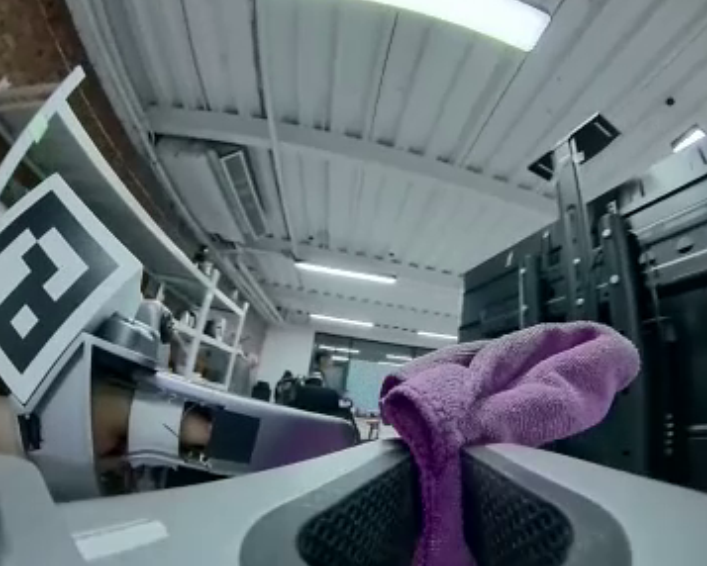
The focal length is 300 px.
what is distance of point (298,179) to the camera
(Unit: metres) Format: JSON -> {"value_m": 2.796}
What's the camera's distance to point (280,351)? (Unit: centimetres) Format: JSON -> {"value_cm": 461.9}
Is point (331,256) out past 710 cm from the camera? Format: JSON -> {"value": false}
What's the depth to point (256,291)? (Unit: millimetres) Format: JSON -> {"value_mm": 4387}
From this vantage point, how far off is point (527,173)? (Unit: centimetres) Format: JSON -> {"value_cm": 200.8}
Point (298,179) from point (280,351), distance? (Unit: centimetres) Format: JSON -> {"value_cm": 275.2}
